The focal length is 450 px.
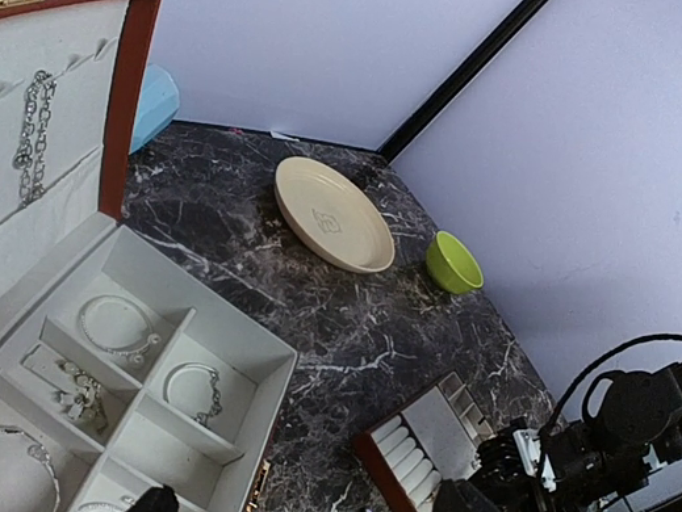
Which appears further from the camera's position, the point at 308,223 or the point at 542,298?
the point at 542,298

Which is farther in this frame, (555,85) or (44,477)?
(555,85)

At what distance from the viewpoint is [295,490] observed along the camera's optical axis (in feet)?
1.066

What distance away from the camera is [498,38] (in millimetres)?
837

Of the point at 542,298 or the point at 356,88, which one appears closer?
the point at 356,88

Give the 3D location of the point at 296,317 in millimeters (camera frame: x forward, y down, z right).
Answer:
(458, 63, -46)

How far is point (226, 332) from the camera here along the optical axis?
13.24 inches

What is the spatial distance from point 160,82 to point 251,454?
370 mm

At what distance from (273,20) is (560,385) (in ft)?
2.739

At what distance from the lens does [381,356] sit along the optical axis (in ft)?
1.674

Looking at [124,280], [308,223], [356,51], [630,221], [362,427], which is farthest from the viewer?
[630,221]

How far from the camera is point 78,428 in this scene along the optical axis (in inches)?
8.41

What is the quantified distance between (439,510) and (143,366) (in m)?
0.262

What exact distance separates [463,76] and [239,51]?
538mm

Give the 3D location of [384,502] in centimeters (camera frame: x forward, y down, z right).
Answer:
(37.3, 22.6, 4.4)

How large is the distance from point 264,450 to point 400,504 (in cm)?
18.0

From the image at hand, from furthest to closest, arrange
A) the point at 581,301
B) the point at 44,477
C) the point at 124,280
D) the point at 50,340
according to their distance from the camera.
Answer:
the point at 581,301 → the point at 124,280 → the point at 50,340 → the point at 44,477

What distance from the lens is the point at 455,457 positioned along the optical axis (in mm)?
442

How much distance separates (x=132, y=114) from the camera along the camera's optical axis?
25.5cm

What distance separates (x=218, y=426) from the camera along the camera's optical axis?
1.031 feet

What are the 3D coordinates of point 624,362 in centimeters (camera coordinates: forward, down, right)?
(76.1, 20.5, 56.9)

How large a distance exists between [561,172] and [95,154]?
0.823 m

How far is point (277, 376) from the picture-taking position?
0.335 metres
